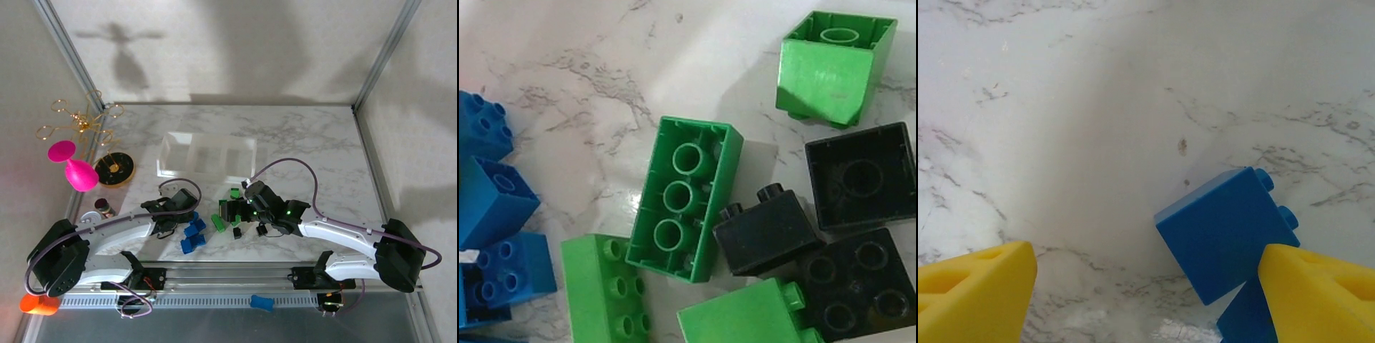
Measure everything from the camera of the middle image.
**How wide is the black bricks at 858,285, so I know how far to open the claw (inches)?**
1.3

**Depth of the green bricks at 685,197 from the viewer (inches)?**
7.4

